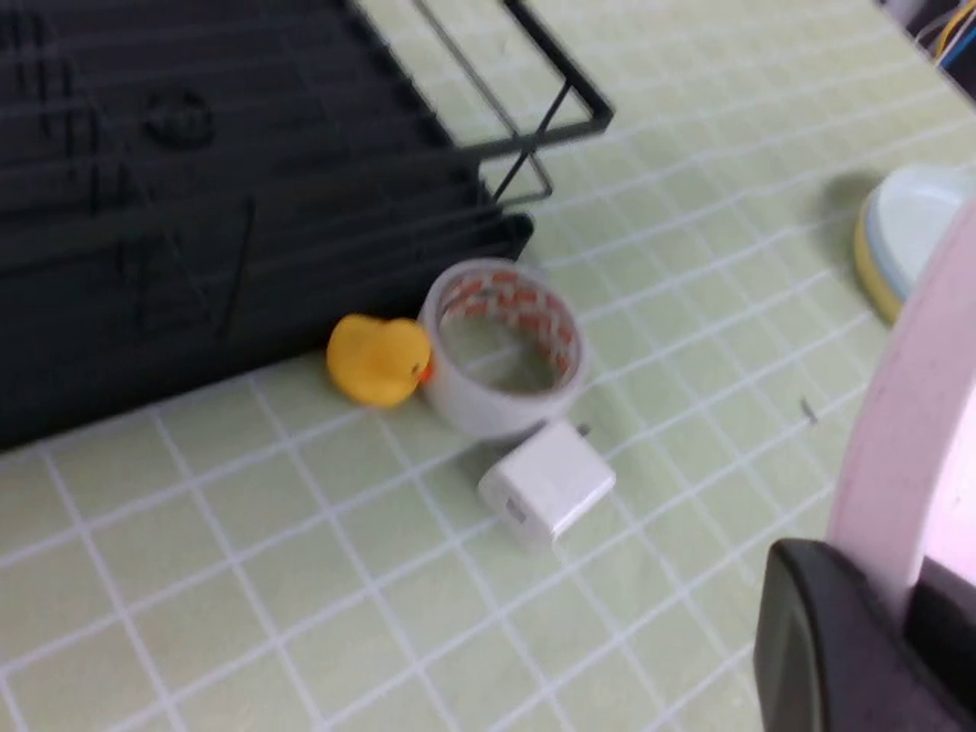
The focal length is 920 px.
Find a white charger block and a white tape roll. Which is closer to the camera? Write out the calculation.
White charger block: pixel (554, 476), depth ≈ 45.7 cm
White tape roll: pixel (479, 288), depth ≈ 51.4 cm
Depths: 45.7 < 51.4
Closer: white charger block
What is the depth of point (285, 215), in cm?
49.4
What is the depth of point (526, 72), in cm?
68.3
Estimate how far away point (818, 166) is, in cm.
75.2
